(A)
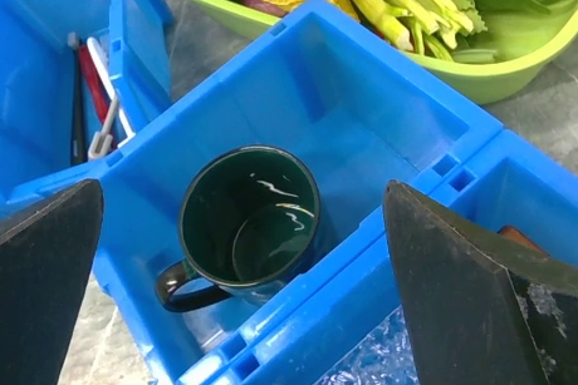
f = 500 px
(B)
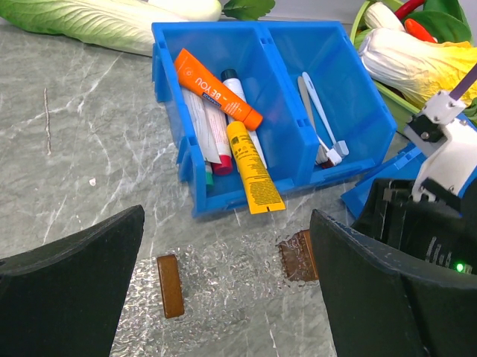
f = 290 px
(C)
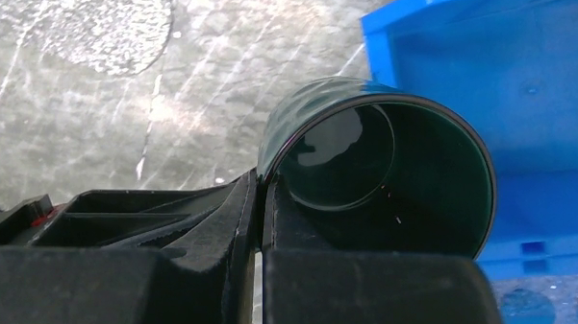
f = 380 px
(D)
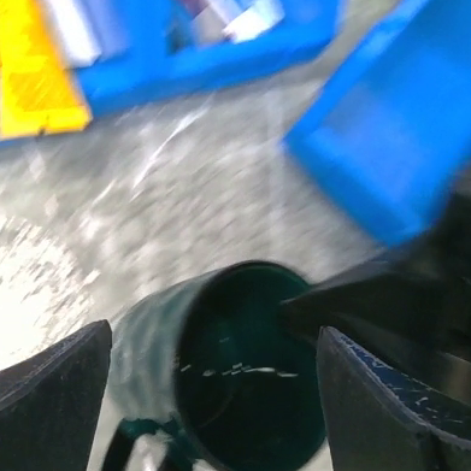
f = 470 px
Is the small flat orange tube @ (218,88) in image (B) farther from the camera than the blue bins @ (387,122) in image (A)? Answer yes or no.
Yes.
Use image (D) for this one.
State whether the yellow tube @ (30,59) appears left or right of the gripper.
Left.
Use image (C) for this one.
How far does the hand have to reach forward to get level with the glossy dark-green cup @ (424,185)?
0.014 meters.
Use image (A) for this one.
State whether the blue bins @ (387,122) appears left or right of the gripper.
Right.
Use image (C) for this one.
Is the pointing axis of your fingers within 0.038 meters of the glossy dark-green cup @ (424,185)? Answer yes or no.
No.
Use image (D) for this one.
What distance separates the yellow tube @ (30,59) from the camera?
0.269 meters.
